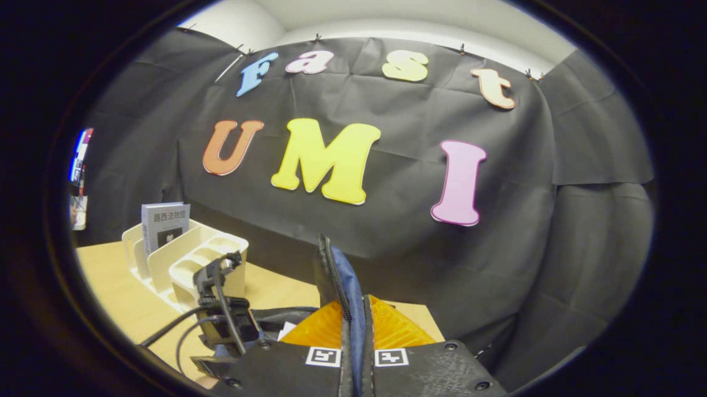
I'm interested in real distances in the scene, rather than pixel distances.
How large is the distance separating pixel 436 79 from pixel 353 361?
3.175ft

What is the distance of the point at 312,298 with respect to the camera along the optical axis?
1.923 ft

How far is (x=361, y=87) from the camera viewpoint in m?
0.72

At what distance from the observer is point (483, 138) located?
2.027ft

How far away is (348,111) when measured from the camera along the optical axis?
72.1cm

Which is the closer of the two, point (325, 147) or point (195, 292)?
point (195, 292)

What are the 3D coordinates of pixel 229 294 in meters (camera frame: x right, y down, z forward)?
(-0.308, 0.254, 0.369)

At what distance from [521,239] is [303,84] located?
1156 mm

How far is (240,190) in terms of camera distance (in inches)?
28.47

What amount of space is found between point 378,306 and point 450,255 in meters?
0.60

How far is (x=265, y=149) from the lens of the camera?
0.73 metres

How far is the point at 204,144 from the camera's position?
2.399 ft

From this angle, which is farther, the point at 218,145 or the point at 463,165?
the point at 218,145

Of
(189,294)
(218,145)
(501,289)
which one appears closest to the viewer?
(189,294)

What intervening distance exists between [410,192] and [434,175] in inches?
4.23

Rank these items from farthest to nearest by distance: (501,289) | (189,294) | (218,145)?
(218,145)
(501,289)
(189,294)

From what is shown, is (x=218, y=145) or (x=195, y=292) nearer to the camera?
(x=195, y=292)

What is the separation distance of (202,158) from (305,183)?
55.1cm

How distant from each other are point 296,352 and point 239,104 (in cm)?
105.3

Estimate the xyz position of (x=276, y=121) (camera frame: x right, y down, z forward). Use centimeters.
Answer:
(-31.4, -37.4, 74.6)

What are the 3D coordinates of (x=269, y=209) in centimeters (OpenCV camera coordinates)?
(-31.4, 3.8, 70.9)

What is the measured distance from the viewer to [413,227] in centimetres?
62.7
